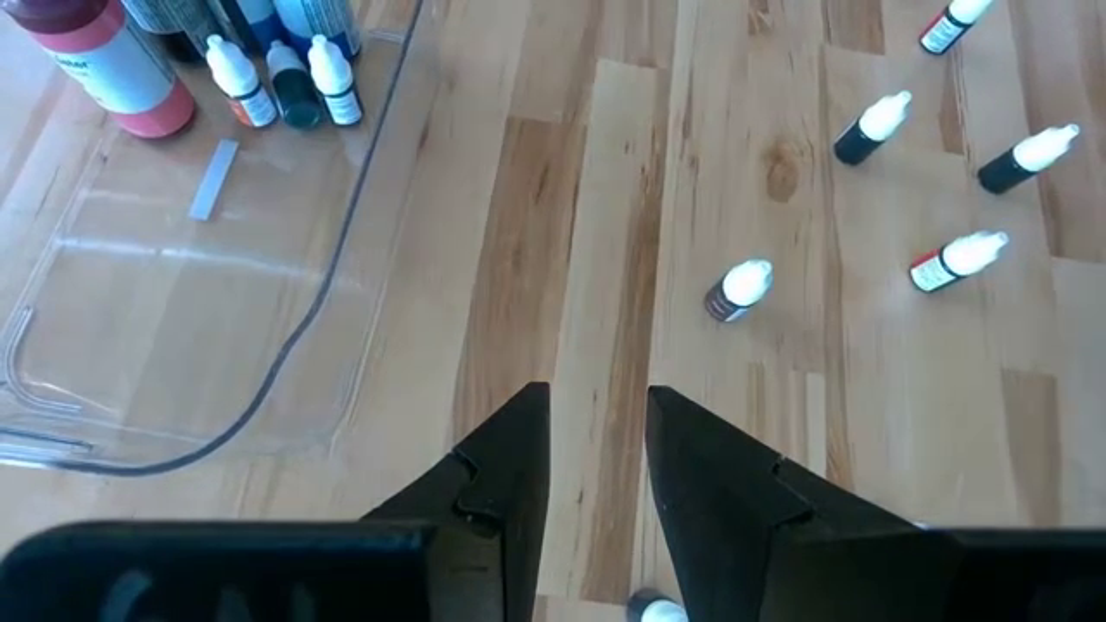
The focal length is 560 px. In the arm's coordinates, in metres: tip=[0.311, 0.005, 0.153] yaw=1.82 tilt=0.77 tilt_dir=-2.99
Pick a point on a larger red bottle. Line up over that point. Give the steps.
Larger red bottle: pixel (87, 31)
Spot straight below the gripper: (550, 496)
Error right in the picture ≈ -0.189 m
Error up in the picture ≈ 0.163 m
Picture right, in the arm's axes = (cos(yaw), sin(yaw)) = (cos(1.82), sin(1.82)) = (-0.247, 0.969)
Picture up, in the arm's axes = (-sin(yaw), cos(yaw)) = (-0.969, -0.247)
Move = error right · picture right + error up · picture up = -0.189 · (-0.247, 0.969) + 0.163 · (-0.969, -0.247) = (-0.111, -0.223) m
New position = tip + move = (0.311, 0.005) + (-0.111, -0.223) = (0.200, -0.218) m
Distance to move = √((-0.111)² + (-0.223)²) = 0.249 m
Already lined up (within 0.02 m)? 0.249 ≥ 0.02, so no
